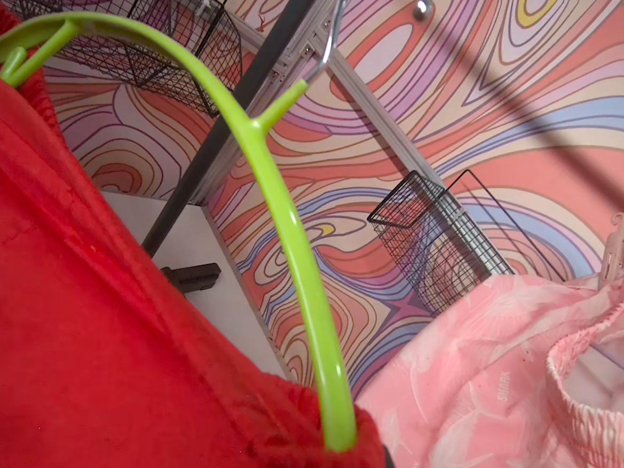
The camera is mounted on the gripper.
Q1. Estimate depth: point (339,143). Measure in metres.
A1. 0.756

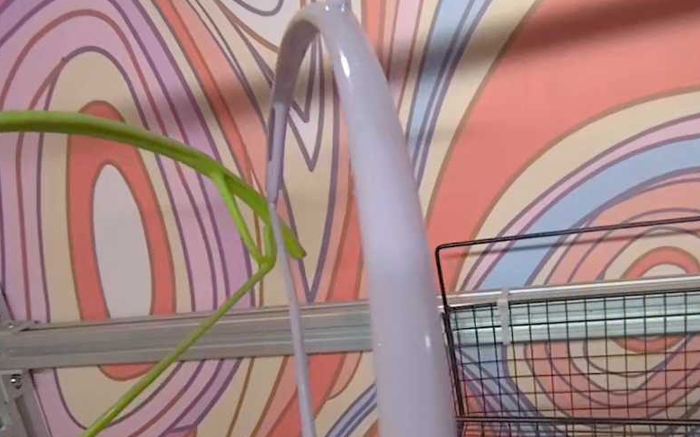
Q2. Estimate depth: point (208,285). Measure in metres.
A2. 0.532

